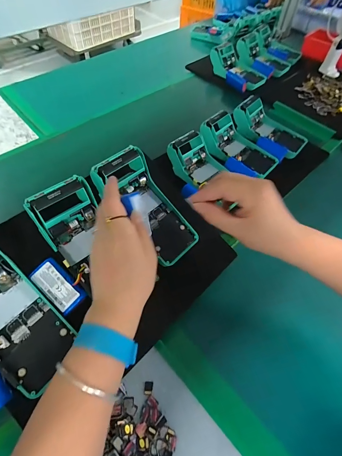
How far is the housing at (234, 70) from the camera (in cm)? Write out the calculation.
Opposite edges: (213, 47), (254, 90)
Actual span ≈ 17.9 cm
Apparent span = √((254 - 213)² + (90 - 47)²) = 59 px
Focal length ≈ 250 px
Distance from the camera = focal length · actual span / apparent span = 250 · 17.9 / 59 = 75.8 cm
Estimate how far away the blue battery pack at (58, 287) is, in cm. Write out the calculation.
Opposite edges: (39, 266), (77, 306)
Actual span ≈ 6.7 cm
Apparent span = √((77 - 39)² + (306 - 266)²) = 55 px
Distance from the camera = focal length · actual span / apparent span = 250 · 6.7 / 55 = 30.5 cm
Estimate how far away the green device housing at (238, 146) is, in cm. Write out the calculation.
Opposite edges: (206, 119), (264, 177)
Actual span ≈ 17.8 cm
Apparent span = √((264 - 206)² + (177 - 119)²) = 82 px
Distance from the camera = focal length · actual span / apparent span = 250 · 17.8 / 82 = 54.3 cm
